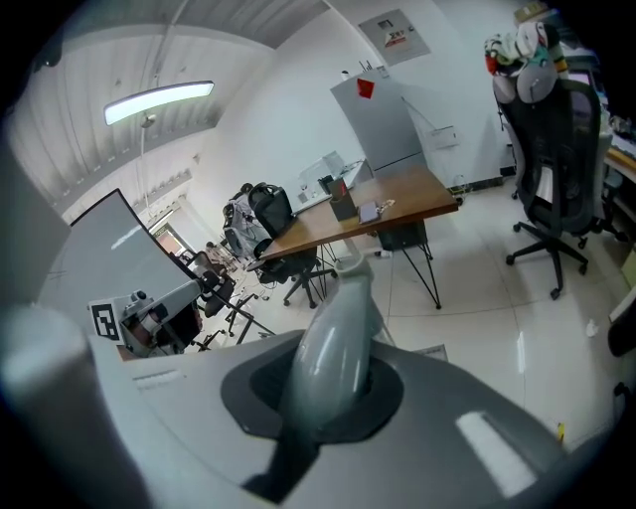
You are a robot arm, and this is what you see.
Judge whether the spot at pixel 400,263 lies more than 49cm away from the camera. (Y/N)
Y
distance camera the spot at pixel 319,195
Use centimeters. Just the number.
124.1
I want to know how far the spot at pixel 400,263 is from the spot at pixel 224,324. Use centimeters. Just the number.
252.6
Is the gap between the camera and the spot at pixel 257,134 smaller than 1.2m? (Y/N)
N
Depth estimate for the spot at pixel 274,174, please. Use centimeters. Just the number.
219.9
